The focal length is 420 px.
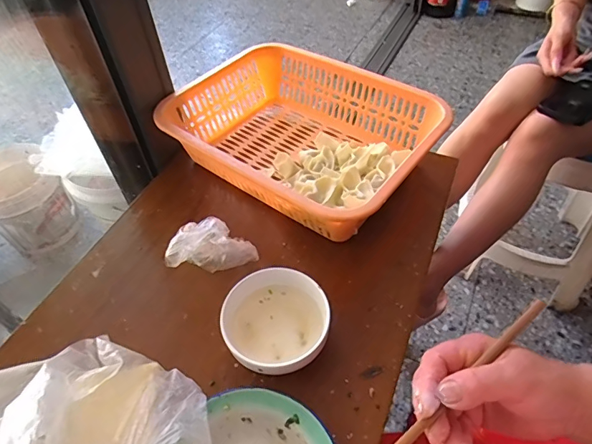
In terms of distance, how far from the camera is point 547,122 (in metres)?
0.716

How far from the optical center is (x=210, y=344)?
0.496m

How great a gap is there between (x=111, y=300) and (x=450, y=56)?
2022 millimetres

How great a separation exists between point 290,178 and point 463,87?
5.088 feet

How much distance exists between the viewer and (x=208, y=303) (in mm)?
528

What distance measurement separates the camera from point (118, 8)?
53.6 cm

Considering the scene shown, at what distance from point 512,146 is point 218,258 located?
0.545 metres

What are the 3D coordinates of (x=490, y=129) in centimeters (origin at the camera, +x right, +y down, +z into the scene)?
(35.6, -16.9, 76.7)

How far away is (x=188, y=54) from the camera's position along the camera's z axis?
7.213 ft

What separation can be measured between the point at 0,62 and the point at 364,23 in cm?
201.4

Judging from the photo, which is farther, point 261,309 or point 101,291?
point 101,291

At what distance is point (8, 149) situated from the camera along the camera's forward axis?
132.3 cm

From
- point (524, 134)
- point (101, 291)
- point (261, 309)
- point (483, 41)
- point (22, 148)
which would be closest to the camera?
point (261, 309)

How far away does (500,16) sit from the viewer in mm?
2272

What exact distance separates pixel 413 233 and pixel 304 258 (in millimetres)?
153

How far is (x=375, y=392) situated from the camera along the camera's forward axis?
17.62 inches

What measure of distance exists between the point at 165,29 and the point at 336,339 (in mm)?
2345

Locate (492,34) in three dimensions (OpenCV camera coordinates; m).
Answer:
(1.014, -0.969, 2.165)

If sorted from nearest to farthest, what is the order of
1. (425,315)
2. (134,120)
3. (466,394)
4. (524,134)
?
(466,394) < (134,120) < (524,134) < (425,315)

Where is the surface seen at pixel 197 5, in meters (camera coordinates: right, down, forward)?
(-0.589, -1.296, 2.502)

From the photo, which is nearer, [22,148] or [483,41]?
[22,148]

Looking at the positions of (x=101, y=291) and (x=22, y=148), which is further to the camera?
(x=22, y=148)

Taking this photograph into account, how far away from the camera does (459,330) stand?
3.697 ft
